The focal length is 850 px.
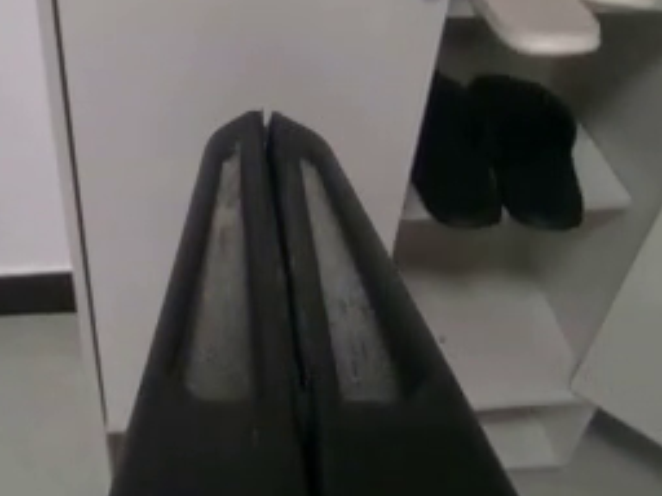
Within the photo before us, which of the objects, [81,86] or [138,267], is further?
[138,267]

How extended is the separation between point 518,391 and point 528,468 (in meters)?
0.143

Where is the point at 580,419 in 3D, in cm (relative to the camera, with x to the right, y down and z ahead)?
(25.6, 17.8, 96.1)

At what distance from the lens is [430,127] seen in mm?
826

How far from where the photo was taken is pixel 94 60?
1.633ft

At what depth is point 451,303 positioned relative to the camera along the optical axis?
989mm

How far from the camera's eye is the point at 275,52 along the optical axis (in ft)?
1.740

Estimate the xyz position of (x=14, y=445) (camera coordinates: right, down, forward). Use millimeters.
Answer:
(-360, 226, 944)

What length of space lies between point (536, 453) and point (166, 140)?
25.96 inches

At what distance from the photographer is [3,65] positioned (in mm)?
800

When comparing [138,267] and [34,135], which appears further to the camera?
[34,135]

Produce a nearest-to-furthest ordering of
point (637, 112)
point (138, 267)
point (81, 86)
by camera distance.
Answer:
1. point (81, 86)
2. point (138, 267)
3. point (637, 112)

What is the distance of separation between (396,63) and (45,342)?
66.3cm

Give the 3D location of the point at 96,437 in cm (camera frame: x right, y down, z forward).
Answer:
(-26.6, 21.5, 95.3)

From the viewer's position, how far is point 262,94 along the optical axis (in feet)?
1.803

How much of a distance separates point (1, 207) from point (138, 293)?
35.8 cm

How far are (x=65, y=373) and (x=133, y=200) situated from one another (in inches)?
19.40

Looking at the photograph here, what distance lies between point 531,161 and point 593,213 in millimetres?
106

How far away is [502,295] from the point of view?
1.005 m

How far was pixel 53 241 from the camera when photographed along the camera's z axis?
97.6 cm

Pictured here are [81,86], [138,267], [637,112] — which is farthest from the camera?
[637,112]

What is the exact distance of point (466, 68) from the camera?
90.5 centimetres
